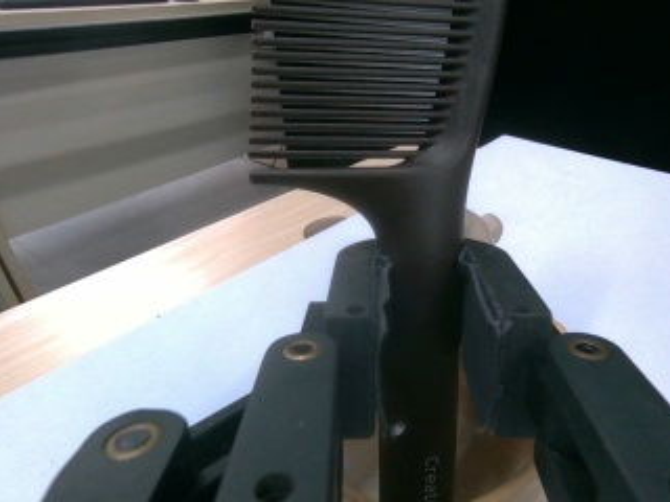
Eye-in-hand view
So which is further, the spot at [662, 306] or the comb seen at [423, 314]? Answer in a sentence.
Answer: Of the spot at [662, 306] and the comb seen at [423, 314], the one farther from the camera is the spot at [662, 306].
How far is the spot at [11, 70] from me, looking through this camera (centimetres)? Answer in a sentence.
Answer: In camera coordinates, the spot at [11, 70] has a depth of 106.4cm.
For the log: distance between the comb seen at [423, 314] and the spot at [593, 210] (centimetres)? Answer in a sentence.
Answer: The real-world distance between the comb seen at [423, 314] and the spot at [593, 210] is approximately 30.7cm.
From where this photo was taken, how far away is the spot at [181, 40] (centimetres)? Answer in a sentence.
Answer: The spot at [181, 40] has a depth from the camera of 129.4cm.
